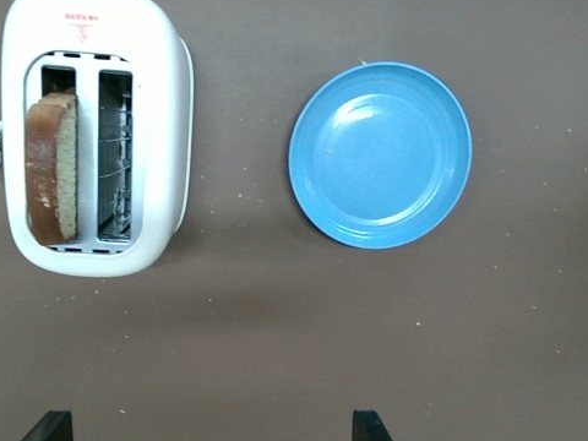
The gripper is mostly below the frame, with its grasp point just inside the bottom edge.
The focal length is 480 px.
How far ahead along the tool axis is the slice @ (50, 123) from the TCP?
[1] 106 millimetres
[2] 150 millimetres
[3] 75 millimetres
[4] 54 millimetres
[2] 150 millimetres
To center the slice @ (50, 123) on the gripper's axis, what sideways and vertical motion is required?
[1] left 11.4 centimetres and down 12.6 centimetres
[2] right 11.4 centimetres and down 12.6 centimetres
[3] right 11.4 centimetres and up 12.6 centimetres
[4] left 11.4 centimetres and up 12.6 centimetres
[4] left 11.4 centimetres and up 12.6 centimetres
